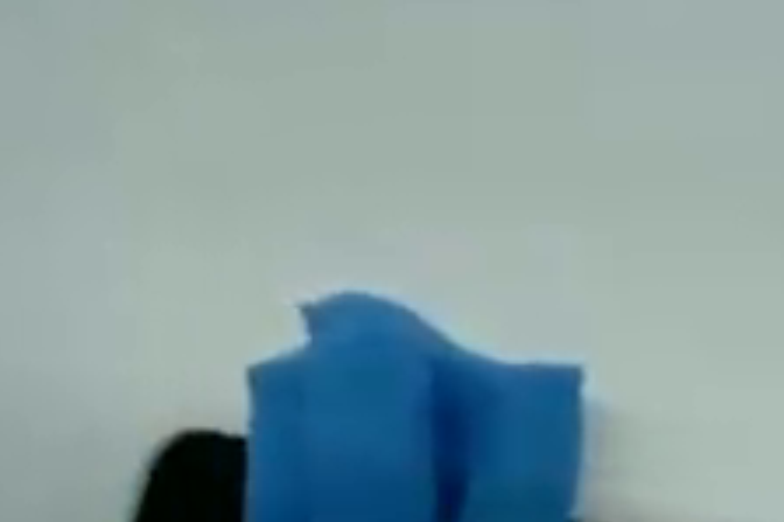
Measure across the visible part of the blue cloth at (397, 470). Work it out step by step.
Physical size ≈ 5.3 cm
Edges: (251, 457), (575, 486)
Size in the image = √((575 - 251)² + (486 - 457)²) = 325 px
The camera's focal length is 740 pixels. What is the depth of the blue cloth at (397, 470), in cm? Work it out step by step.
Distance from the camera = focal length × physical size / size in the image = 740 × 5.3 / 325 = 12.1 cm
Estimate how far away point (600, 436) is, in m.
0.134
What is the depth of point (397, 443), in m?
0.113
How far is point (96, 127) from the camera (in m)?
0.212
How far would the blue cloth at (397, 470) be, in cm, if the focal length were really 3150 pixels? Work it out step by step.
Distance from the camera = focal length × physical size / size in the image = 3150 × 5.3 / 325 = 51.4 cm
